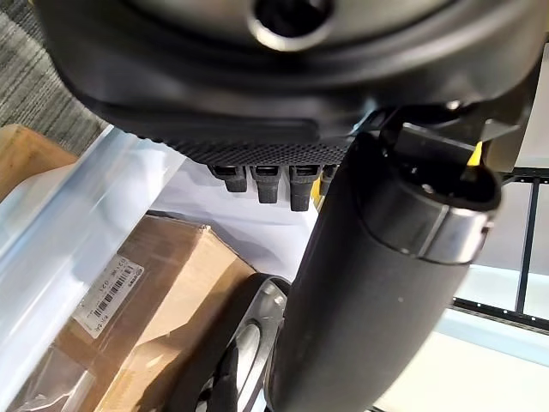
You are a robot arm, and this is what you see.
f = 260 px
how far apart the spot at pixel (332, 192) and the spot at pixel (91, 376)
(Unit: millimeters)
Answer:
213 mm.
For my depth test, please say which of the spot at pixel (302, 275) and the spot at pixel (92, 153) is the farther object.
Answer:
The spot at pixel (92, 153).
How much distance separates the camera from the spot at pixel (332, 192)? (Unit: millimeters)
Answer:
66 mm.
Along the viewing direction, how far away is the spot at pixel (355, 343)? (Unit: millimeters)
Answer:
70 mm.
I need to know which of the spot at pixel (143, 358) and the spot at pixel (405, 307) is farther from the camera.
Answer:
The spot at pixel (143, 358).
